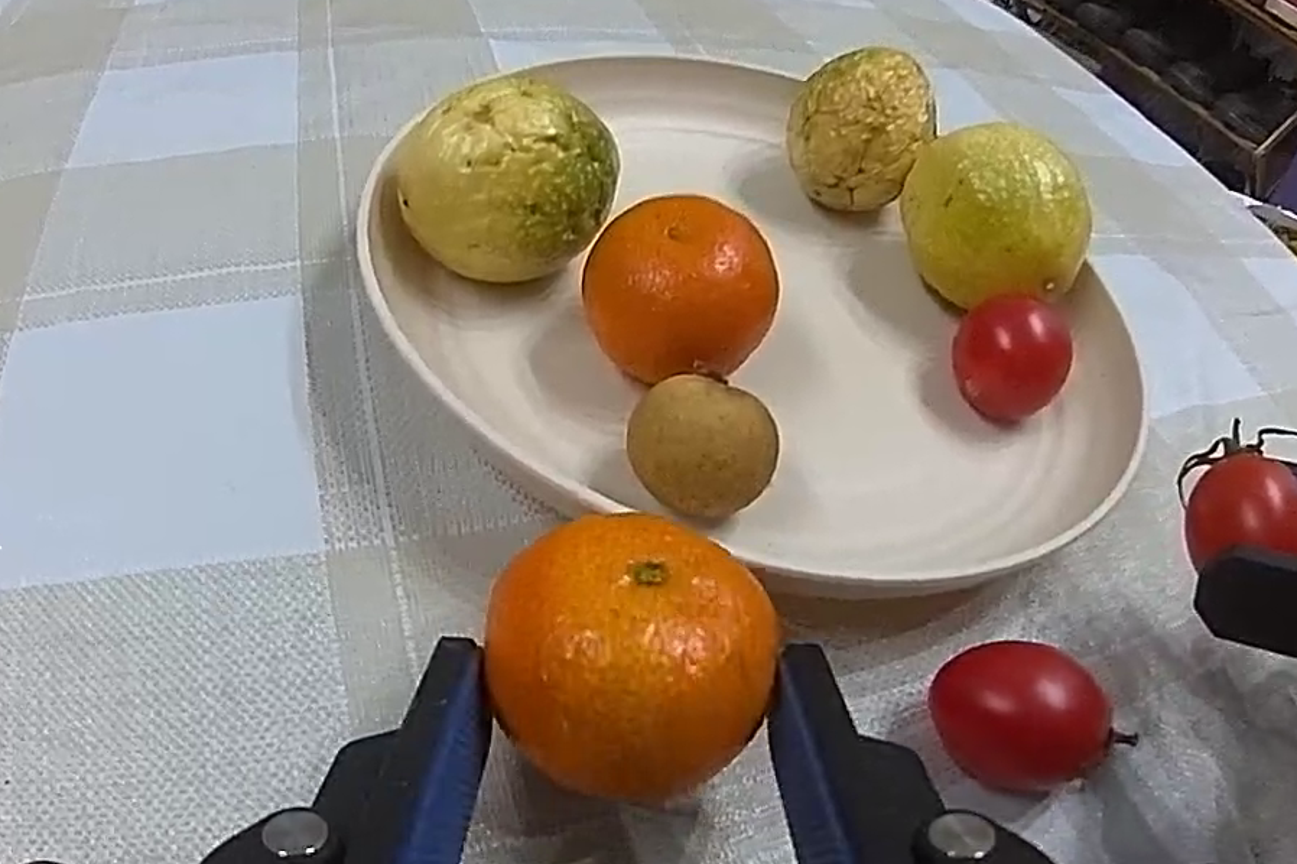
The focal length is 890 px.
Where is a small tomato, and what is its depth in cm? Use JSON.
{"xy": [1011, 356], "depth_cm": 19.4}
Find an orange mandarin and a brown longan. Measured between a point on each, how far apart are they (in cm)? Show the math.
Orange mandarin: at (633, 656), depth ~ 10.5 cm
Brown longan: at (701, 447), depth ~ 15.6 cm
Difference in the image plane ~ 2.7 cm
Depth difference = 15.6 - 10.5 = 5.1 cm
Distance = sqrt(difference in the image plane**2 + depth difference**2) = sqrt(2.7**2 + 5.1**2) = 5.8 cm
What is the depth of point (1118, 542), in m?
0.19
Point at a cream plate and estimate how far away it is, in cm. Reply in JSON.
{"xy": [939, 526], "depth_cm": 18.2}
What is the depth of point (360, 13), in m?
0.32
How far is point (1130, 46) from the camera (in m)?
1.29
